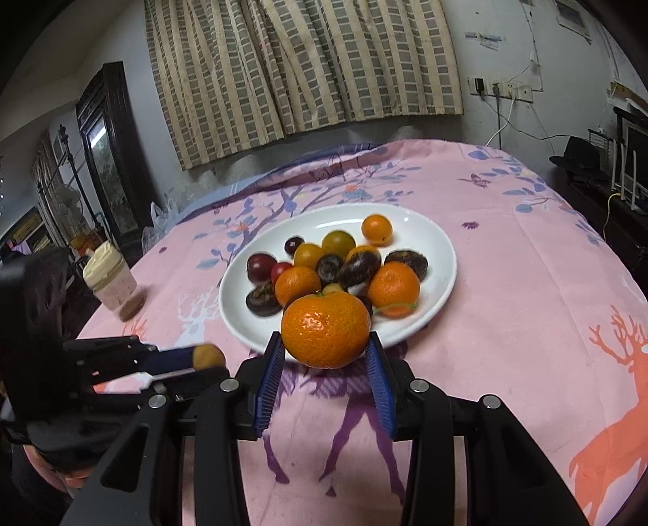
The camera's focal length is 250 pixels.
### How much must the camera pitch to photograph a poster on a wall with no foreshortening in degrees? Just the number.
35

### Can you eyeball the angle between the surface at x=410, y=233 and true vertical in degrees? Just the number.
59

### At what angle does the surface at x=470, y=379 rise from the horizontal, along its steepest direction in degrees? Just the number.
0

